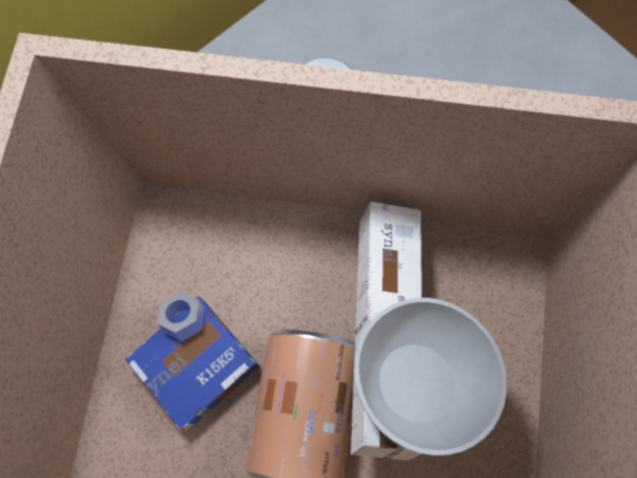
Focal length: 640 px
<question>Given 9.6 inches, is the box at (193, 368) nearer the camera than that?</question>
<answer>No</answer>
<question>Please compute the straight-line distance between the can at (303, 411) and the bowl at (430, 376). Answer in a sentence.</question>
<answer>I get 3.7 inches.</answer>
<question>distance from the spot at (316, 255) to the box at (193, 368)? Answer in a sentence.</question>
<answer>I'd say 5.7 inches.</answer>
<question>Does the can at (303, 411) lie beyond 10 inches of the camera?</question>
<answer>Yes</answer>
<question>From where the camera stands, is the bowl at (430, 376) or the spot at (131, 164) closer? Answer in a sentence.</question>
<answer>It's the bowl at (430, 376).</answer>
<question>Is the spot at (208, 477) out past 13 inches from the camera?</question>
<answer>Yes</answer>
<question>What's the distance from my viewpoint to the spot at (495, 302)? Tell me briefly.</question>
<answer>Approximately 21.8 inches.</answer>
